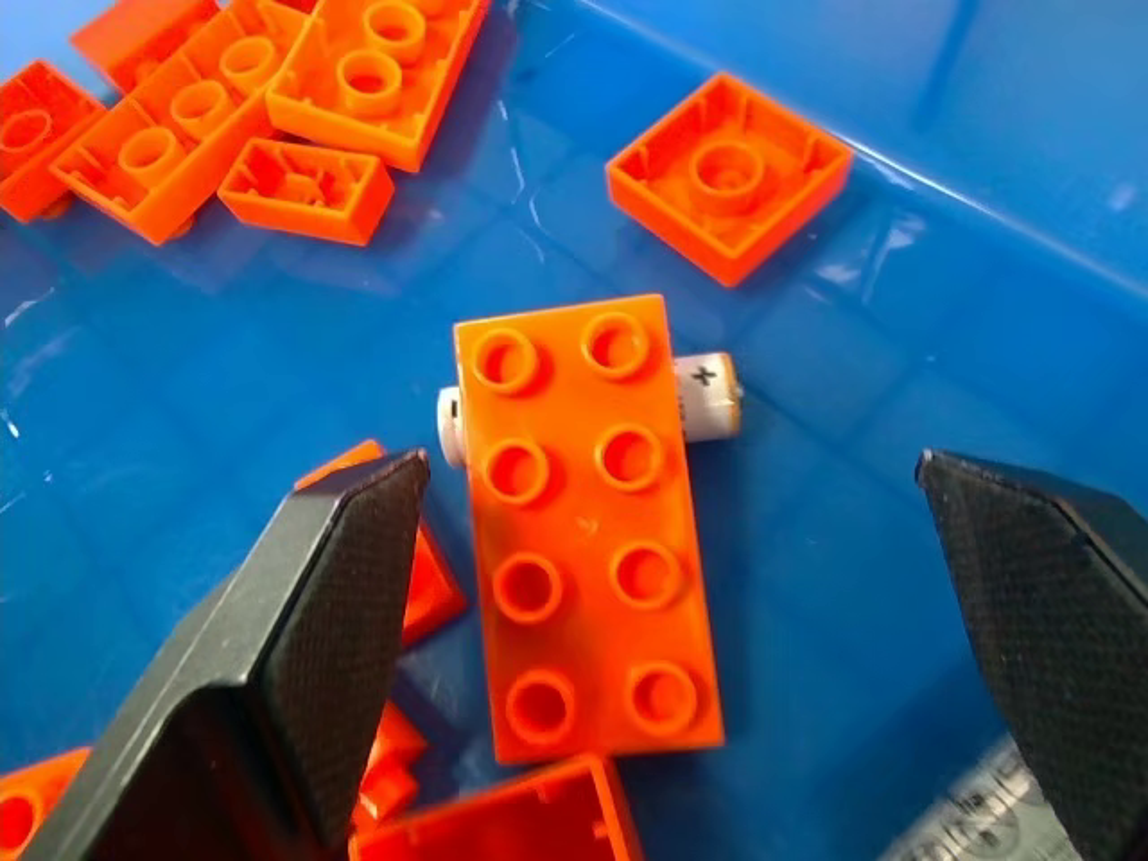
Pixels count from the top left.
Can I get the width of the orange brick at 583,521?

Approximately 30 mm

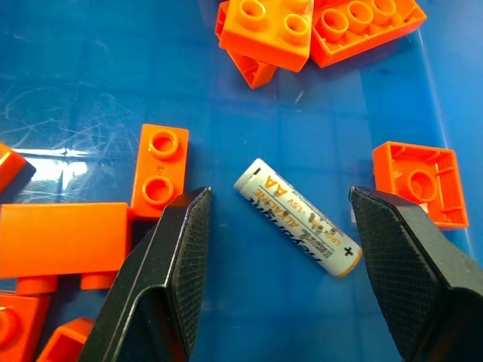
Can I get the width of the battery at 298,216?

Approximately 14 mm

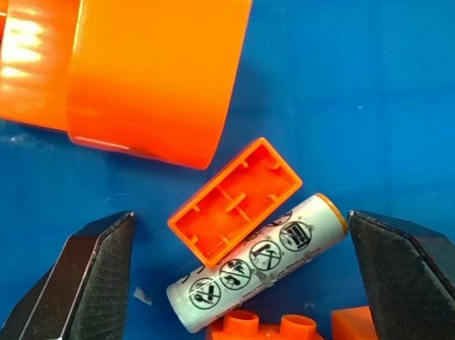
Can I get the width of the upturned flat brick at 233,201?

Approximately 16 mm

